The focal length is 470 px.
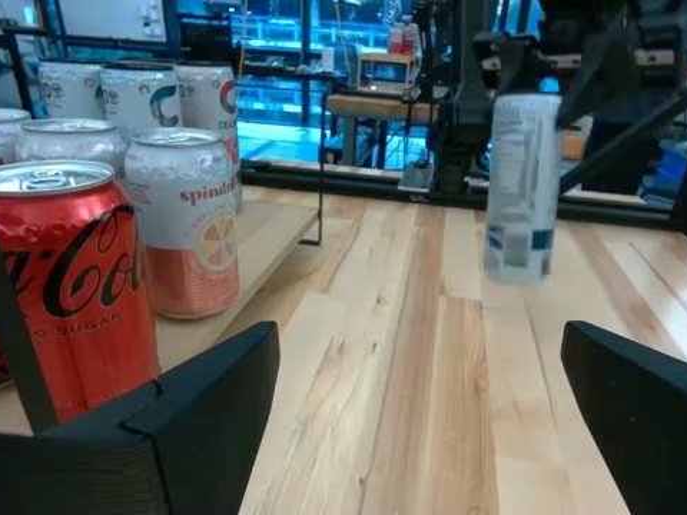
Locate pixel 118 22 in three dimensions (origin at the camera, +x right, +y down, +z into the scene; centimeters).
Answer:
(-193.9, -203.7, 415.1)

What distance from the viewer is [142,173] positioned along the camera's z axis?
0.951 feet

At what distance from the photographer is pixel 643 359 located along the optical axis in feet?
0.257

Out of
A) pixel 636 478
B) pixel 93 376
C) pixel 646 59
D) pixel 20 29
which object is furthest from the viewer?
pixel 20 29

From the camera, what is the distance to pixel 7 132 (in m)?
0.312

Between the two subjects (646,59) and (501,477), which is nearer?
(501,477)

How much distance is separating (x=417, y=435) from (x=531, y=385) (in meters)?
0.109

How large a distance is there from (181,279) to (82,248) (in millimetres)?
114

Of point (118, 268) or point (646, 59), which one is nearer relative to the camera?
point (118, 268)

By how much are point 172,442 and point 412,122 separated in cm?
216.9

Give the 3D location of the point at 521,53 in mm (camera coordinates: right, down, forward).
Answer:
(159, -182, 402)

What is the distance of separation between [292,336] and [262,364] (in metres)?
0.311

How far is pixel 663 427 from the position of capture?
7.1 cm

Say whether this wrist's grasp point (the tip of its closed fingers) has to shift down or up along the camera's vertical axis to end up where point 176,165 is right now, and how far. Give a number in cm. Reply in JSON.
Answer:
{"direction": "up", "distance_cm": 7.6}

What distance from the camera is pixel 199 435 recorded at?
71mm

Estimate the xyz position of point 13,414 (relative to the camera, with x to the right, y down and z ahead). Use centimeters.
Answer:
(-16.9, 8.1, 24.9)

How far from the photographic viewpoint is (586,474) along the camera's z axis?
0.891 ft

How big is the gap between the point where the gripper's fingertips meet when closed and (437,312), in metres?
0.344

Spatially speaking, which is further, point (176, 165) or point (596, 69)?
point (596, 69)

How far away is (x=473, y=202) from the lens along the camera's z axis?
73.8 cm

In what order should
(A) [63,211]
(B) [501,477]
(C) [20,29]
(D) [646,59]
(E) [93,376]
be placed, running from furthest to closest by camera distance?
(C) [20,29]
(D) [646,59]
(B) [501,477]
(E) [93,376]
(A) [63,211]

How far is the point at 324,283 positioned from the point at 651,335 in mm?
326

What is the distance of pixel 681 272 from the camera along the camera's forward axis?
1.841 ft

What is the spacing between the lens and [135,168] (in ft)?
0.959

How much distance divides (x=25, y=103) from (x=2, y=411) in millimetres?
4328

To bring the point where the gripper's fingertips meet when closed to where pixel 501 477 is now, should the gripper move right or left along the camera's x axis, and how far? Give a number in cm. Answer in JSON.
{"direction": "right", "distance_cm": 7.7}

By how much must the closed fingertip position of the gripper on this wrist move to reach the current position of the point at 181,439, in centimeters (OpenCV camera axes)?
(-4.1, 0.6, -4.2)
